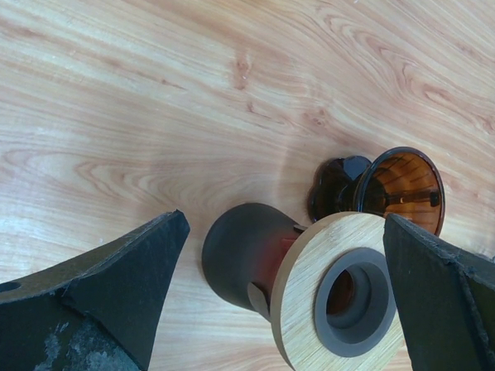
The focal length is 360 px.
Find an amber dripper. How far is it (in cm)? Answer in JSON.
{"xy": [390, 185], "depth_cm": 35.4}
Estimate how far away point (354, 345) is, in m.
0.199
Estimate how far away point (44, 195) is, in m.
0.247
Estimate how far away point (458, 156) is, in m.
0.468
